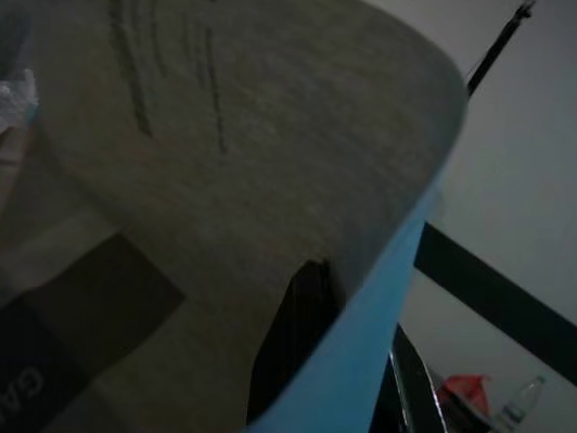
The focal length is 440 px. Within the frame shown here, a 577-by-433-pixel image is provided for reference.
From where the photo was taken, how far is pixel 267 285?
110 mm

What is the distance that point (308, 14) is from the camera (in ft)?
0.26

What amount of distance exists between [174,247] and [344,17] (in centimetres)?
7.8

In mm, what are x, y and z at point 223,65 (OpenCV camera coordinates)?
(-14, -32, 92)

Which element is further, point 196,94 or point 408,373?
point 196,94

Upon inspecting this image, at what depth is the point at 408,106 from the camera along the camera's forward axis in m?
0.07

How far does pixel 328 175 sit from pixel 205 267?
0.160 feet

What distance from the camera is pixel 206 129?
4.08 inches

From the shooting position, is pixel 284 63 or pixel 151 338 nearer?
pixel 284 63

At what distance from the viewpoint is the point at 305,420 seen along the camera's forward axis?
4.9 centimetres

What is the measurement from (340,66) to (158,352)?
0.09 m

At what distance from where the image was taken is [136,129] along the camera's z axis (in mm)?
119

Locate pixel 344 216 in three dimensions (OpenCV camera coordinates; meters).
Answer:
(0.011, 0.000, 0.086)

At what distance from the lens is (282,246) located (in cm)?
10.3

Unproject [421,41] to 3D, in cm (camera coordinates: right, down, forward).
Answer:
(2.1, -2.7, 6.8)

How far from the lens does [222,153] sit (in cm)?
10.4

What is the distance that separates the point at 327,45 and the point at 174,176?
2.31 inches

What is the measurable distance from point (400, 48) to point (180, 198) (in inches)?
2.82

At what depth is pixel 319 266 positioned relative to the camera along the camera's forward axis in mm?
74

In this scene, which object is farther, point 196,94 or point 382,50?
point 196,94

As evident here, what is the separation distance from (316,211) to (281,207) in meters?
0.01
